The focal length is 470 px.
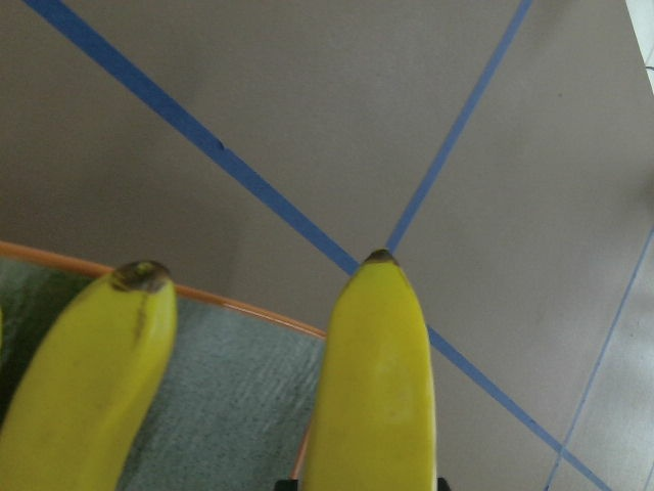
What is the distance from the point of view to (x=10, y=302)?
5.72 inches

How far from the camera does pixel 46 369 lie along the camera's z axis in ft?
0.433

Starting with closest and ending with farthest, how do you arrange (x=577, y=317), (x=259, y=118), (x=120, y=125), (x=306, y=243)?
(x=120, y=125) < (x=259, y=118) < (x=306, y=243) < (x=577, y=317)

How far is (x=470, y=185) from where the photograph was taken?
0.365 metres

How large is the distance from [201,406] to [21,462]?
0.274 feet

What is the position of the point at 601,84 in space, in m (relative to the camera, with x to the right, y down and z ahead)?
(0.270, -0.161, 0.466)

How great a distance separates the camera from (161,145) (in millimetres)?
220

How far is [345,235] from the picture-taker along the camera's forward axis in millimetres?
297

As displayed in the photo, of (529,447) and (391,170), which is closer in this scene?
(391,170)

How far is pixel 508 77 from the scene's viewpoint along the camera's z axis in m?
0.371

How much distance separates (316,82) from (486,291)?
236 mm

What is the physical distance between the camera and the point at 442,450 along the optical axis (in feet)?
1.318

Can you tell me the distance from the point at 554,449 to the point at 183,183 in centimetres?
52.1

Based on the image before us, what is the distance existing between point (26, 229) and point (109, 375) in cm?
9.5

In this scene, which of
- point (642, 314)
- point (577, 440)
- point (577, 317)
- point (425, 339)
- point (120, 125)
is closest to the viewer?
point (425, 339)

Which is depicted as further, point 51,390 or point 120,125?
point 120,125

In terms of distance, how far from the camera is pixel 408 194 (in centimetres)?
32.5

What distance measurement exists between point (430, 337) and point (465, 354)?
53 mm

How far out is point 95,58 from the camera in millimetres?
197

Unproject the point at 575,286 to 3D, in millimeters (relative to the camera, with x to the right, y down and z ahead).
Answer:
(264, 42, 503)

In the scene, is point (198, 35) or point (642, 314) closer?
point (198, 35)

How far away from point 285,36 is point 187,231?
0.375ft

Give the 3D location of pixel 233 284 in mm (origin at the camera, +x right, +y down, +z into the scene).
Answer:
(-50, 20, 254)
